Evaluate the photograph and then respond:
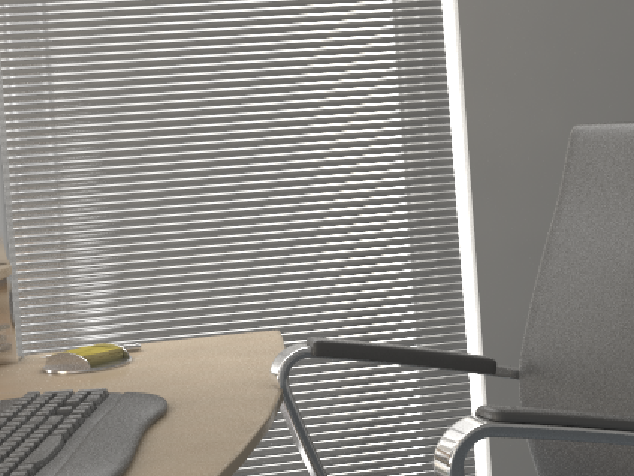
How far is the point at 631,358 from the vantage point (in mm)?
1610

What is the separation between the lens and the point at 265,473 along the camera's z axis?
3.17 meters

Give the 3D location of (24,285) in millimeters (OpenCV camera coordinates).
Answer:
(-656, 103, 3083)

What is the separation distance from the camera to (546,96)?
309 centimetres

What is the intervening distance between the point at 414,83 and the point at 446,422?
814 mm

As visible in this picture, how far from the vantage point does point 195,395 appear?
1.78 m

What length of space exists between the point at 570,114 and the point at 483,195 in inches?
11.2

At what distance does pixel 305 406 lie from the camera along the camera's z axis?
125 inches

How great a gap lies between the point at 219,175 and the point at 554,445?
148cm

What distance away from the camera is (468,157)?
3085 mm

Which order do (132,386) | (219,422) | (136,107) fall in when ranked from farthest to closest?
(136,107) → (132,386) → (219,422)

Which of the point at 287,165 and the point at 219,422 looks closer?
the point at 219,422

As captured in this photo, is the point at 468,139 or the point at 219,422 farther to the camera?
the point at 468,139

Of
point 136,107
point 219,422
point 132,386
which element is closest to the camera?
point 219,422

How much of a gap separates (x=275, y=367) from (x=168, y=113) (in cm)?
140

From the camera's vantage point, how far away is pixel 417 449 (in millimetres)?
3200

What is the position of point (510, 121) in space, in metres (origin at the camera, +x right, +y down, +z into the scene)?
(0.46, -0.27, 3.09)

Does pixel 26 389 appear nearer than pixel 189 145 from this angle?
Yes

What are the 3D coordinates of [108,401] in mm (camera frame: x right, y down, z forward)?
(-257, 201, 1699)

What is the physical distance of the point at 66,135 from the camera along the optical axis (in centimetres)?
307

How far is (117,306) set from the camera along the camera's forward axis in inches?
122

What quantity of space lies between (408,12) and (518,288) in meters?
0.70

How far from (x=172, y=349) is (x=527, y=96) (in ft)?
4.19
